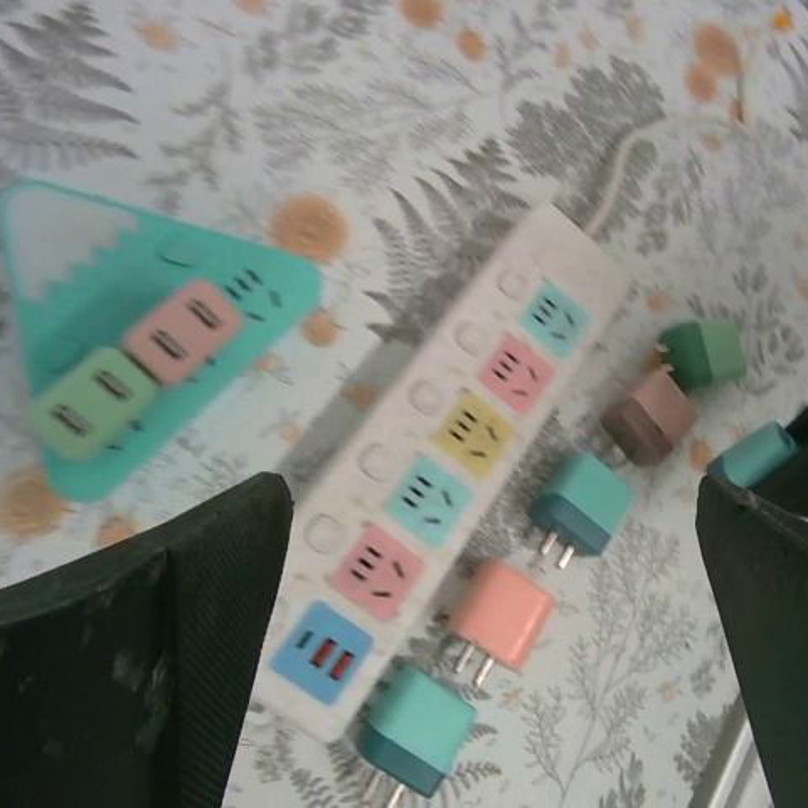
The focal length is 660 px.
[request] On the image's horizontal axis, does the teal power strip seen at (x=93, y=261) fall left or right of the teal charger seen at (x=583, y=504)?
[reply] Left
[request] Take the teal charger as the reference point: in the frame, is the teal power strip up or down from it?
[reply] Up
